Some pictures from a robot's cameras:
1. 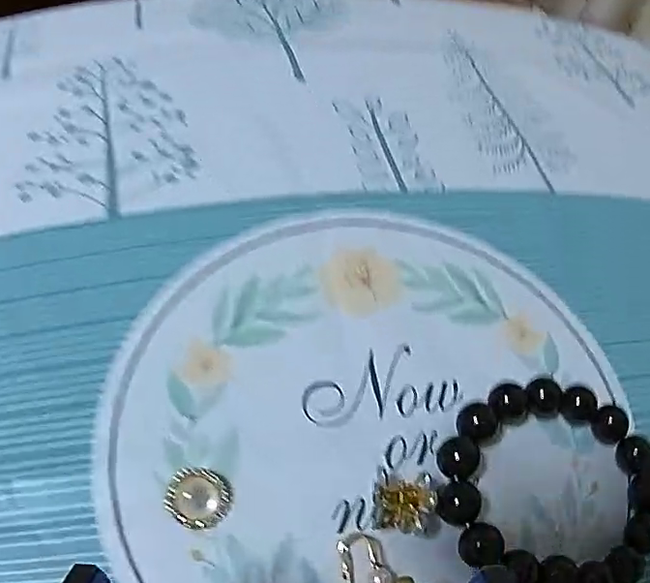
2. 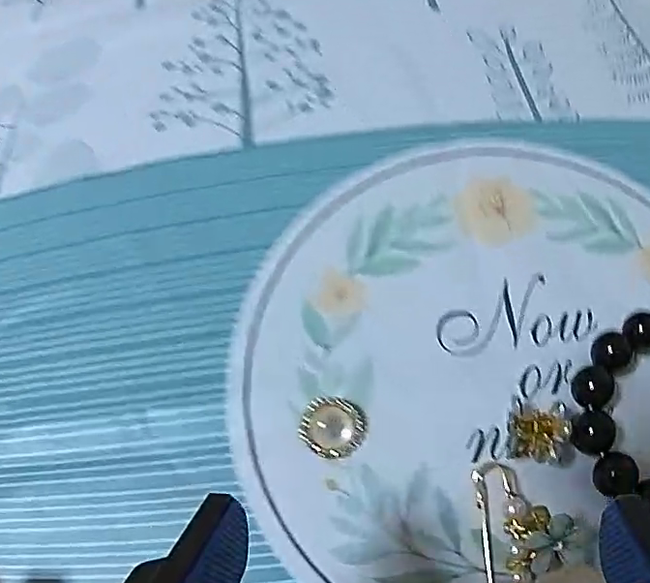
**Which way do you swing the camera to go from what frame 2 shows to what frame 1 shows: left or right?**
right

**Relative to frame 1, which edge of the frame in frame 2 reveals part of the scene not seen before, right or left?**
left

